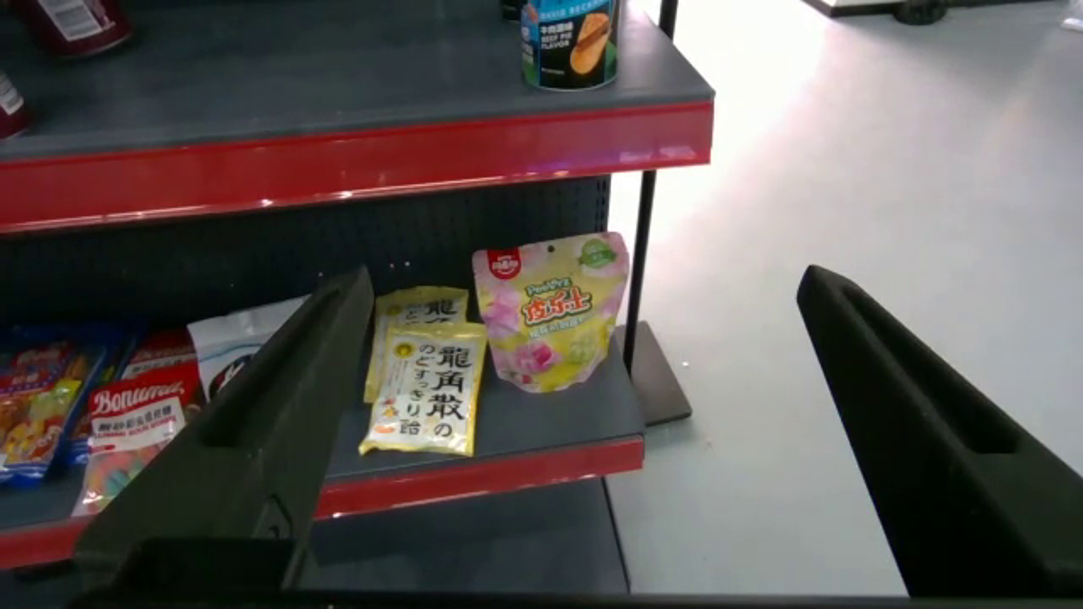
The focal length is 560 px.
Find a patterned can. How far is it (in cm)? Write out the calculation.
Pixel: (569, 26)
Edge pixels: (523, 44), (616, 44)
Size in pixels = 616 − 523 = 93 px
Real size ≈ 6.0 cm
Distance from the camera = focal length × real size ÷ size in pixels = 560 × 6.0 ÷ 93 = 36.1 cm
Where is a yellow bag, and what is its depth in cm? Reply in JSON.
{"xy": [418, 305], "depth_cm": 80.7}
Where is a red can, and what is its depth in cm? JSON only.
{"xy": [76, 26], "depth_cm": 43.2}
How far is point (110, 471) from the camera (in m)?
0.632
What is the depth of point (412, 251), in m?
0.798
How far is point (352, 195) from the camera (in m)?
0.348
